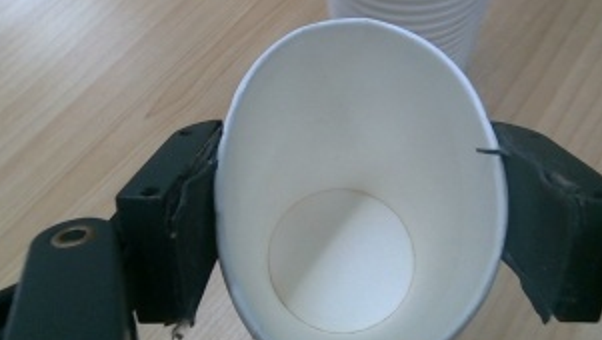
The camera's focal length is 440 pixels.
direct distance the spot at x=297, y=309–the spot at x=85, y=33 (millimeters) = 242
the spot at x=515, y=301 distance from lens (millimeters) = 183
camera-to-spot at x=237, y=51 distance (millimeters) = 262
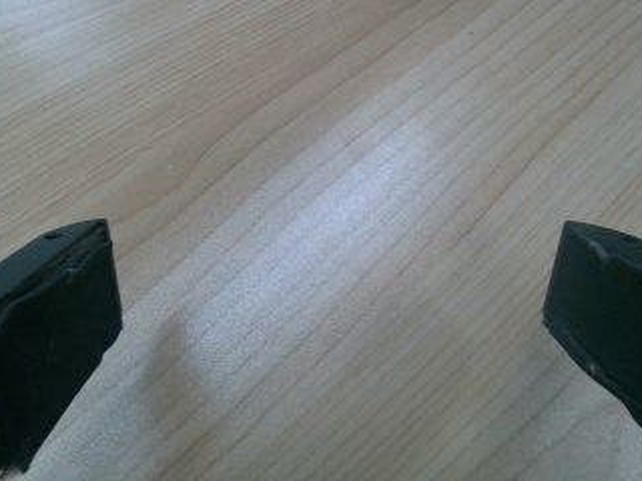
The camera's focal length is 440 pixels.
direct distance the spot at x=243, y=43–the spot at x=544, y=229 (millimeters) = 120
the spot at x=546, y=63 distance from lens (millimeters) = 159
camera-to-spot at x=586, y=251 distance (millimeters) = 81
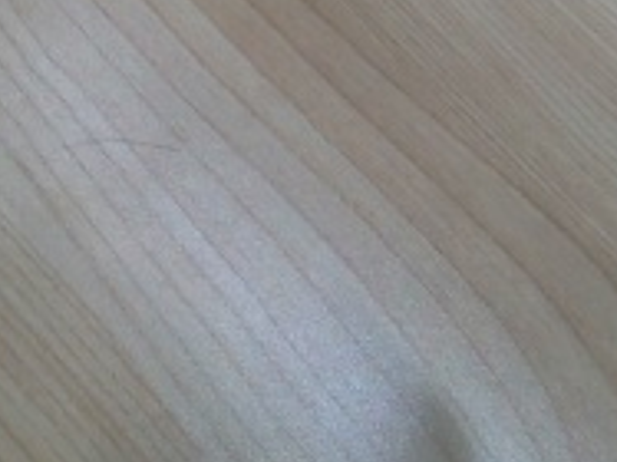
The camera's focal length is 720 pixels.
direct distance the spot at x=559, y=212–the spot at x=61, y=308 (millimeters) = 103
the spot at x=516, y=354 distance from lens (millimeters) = 141
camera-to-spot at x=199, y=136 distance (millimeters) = 148
